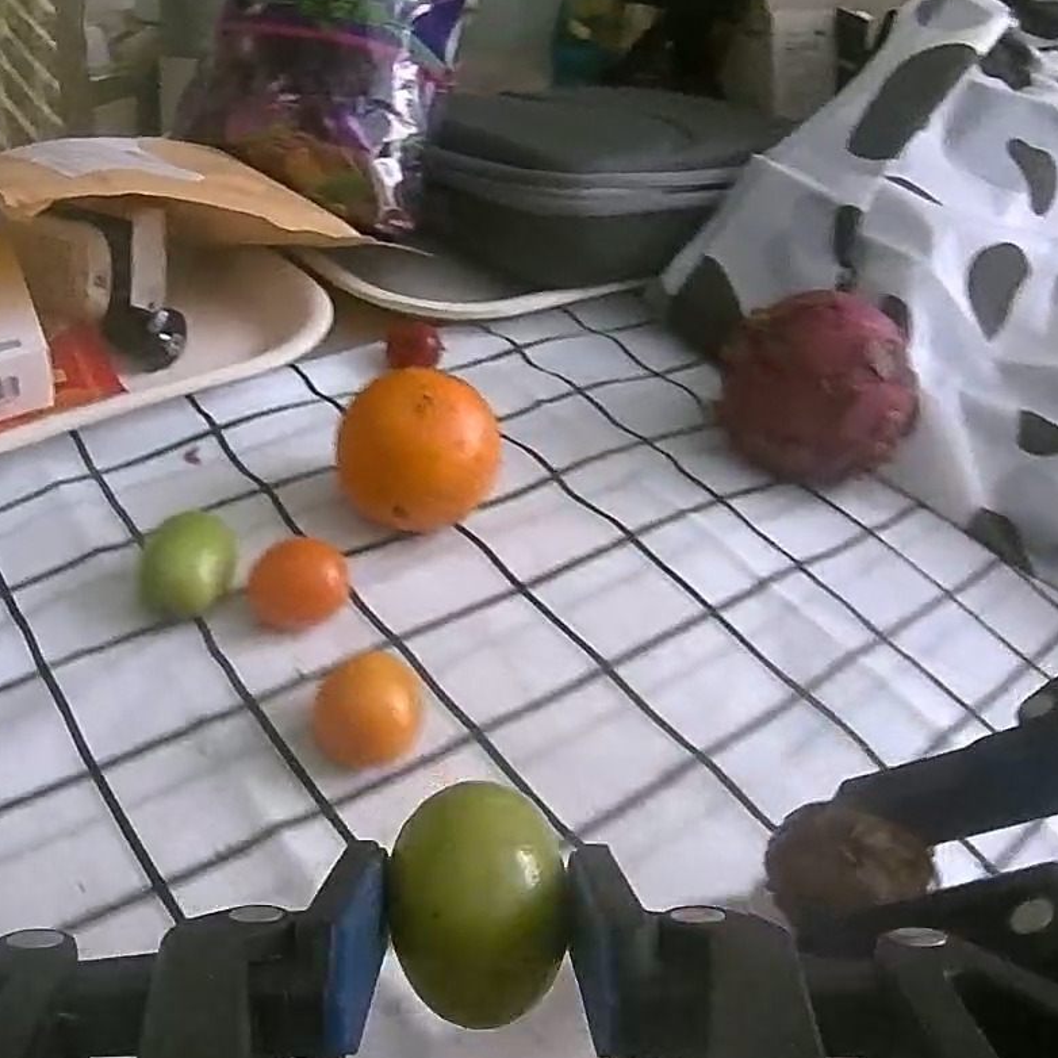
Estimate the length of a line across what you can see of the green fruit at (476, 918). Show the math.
Actual size ≈ 3.8 cm
Endpoints: (470, 782), (482, 1028)
Size in the image = √((482 − 470)² + (1028 − 782)²) = 246 px
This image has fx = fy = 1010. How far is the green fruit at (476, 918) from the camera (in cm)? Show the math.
Distance = focal length × actual size / size in the image = 1010 × 3.8 / 246 = 15.6 cm
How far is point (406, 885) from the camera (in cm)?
14.7
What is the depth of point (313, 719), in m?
0.252
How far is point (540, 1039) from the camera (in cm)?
19.4
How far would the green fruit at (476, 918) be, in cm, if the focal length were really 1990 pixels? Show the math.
Distance = focal length × actual size / size in the image = 1990 × 3.8 / 246 = 30.7 cm
